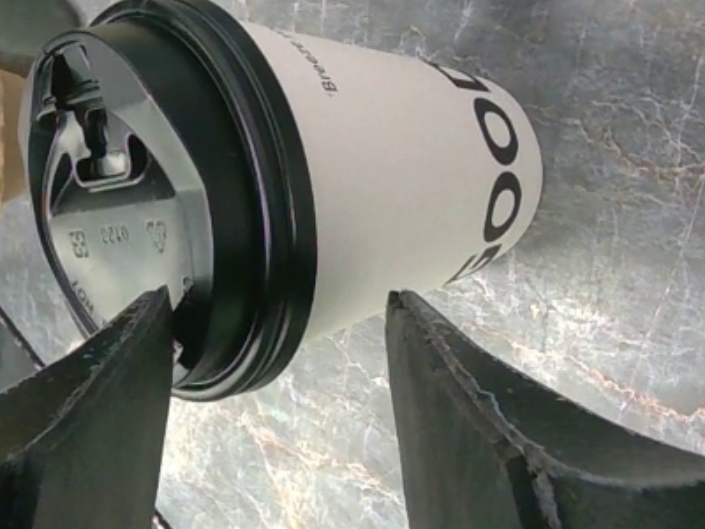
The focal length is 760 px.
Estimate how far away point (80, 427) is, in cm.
8.3
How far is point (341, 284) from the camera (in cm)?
14.5
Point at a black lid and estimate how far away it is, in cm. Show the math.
Pixel: (157, 201)
Opposite edges: (127, 3), (218, 398)
Size in the image = √((218 − 127)² + (398 − 3)²) = 405 px
Actual size ≈ 8.0 cm
Distance = focal length × actual size / size in the image = 760 × 8.0 / 405 = 15.0 cm
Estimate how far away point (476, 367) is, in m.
0.10
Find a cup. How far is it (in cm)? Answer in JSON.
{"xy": [288, 173], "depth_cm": 13.2}
